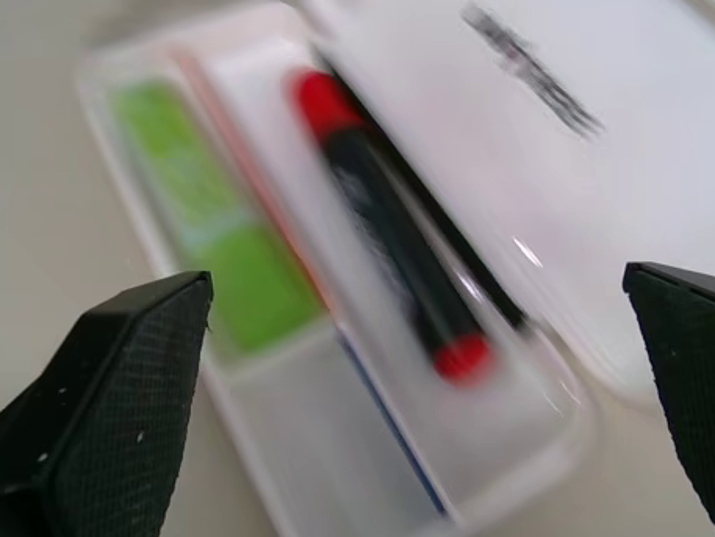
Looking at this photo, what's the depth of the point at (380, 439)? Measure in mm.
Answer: 173
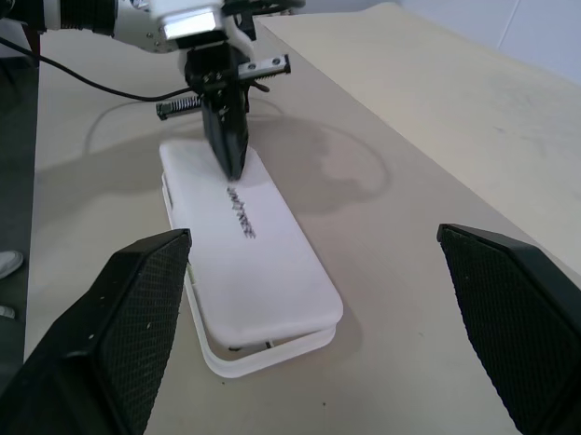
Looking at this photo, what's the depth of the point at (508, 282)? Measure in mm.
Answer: 72
